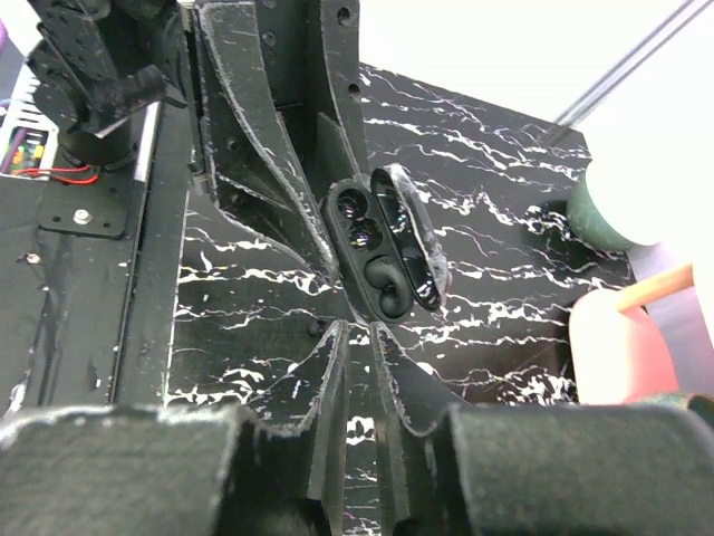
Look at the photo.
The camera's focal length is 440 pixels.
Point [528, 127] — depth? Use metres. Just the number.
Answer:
0.785
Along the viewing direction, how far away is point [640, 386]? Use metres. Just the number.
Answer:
0.577
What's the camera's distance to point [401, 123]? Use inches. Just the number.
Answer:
25.6
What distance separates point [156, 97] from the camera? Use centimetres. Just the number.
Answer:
36.8
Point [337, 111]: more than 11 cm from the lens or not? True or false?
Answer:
True.
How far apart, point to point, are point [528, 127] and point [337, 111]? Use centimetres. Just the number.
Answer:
68.5
